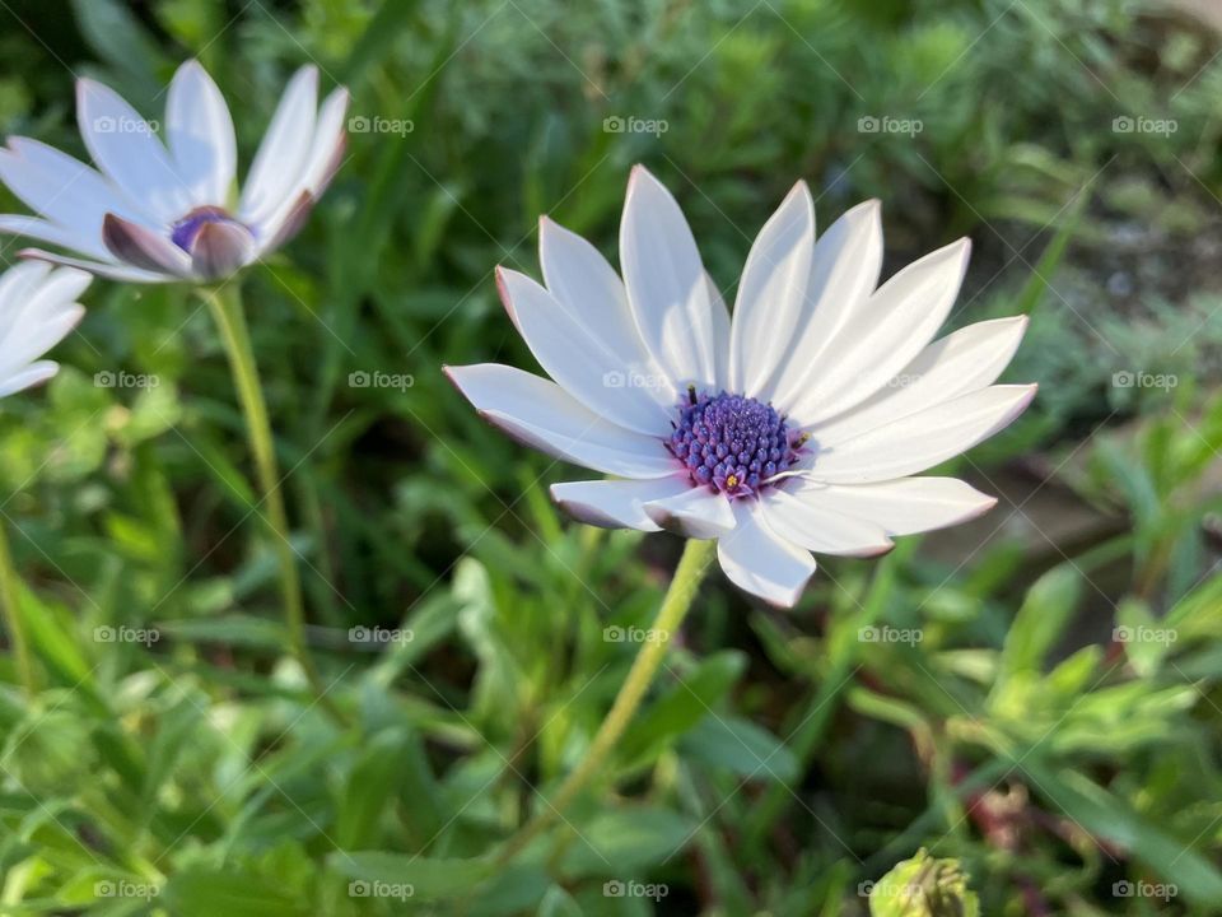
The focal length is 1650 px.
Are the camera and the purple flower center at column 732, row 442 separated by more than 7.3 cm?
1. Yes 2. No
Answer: 1.
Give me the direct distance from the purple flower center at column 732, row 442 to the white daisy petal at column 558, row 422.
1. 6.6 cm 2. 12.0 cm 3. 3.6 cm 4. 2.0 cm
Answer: 4.
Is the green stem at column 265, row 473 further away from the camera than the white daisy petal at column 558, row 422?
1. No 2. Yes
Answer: 2.
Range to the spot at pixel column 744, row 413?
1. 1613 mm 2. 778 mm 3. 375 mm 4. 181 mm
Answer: 4.
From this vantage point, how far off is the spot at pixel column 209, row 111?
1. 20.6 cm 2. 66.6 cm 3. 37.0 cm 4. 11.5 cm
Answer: 1.
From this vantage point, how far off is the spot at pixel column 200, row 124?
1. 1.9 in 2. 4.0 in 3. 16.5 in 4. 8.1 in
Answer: 4.
